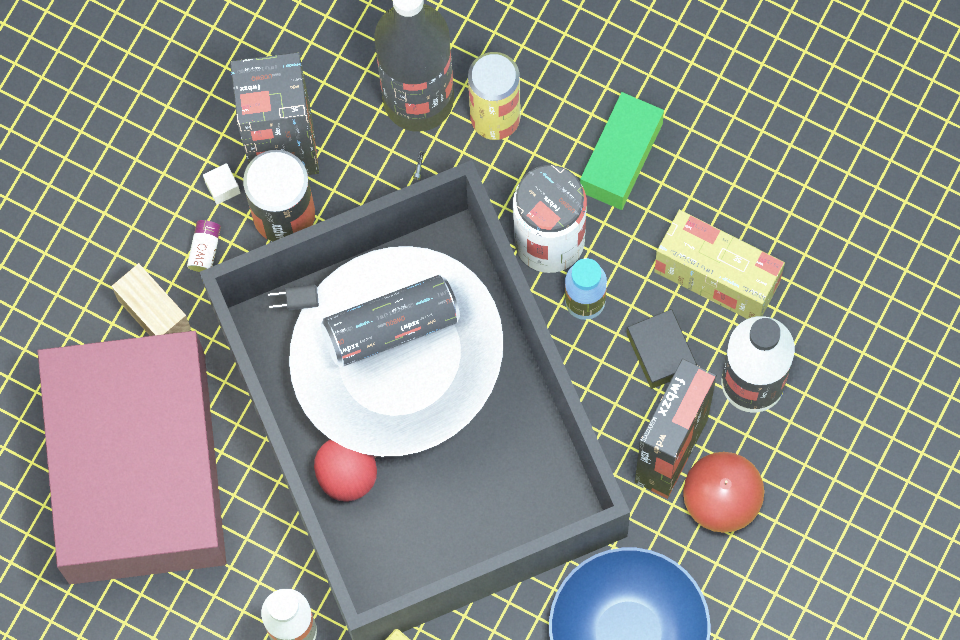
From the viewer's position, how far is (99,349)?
338.0cm

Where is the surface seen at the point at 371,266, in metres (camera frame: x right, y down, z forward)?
(-0.112, -0.055, 3.438)

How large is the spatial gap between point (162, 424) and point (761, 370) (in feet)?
1.982

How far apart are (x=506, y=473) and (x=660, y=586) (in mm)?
198

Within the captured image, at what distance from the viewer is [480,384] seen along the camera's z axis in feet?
11.061

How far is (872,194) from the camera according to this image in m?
3.508

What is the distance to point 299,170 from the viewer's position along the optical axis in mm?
3398

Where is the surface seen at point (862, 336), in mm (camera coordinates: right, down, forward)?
(398, 17, 3467)

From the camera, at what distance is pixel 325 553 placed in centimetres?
329.4

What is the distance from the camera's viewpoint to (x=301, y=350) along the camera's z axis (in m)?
3.425

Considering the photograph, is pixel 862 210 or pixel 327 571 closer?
pixel 327 571

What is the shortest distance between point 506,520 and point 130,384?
1.341 ft

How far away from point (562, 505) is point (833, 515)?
0.278 meters

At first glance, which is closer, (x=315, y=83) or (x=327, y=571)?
(x=327, y=571)

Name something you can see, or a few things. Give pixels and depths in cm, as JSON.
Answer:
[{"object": "bottle", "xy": [757, 364], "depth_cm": 330.2}]

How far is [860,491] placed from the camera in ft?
11.232

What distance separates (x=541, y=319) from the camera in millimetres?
3354
